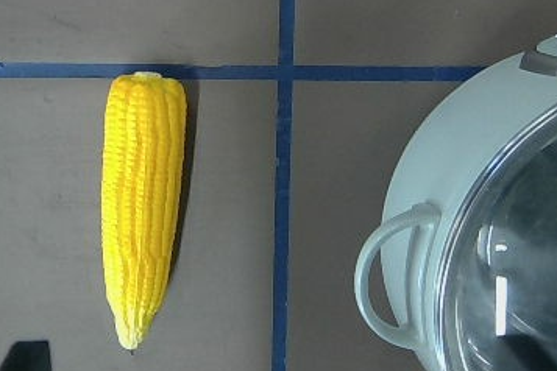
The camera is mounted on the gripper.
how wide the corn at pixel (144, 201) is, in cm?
5.3
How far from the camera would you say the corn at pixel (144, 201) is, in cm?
44.2
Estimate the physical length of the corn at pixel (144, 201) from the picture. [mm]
185
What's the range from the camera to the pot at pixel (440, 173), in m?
0.390
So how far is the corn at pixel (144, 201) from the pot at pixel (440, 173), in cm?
17.5
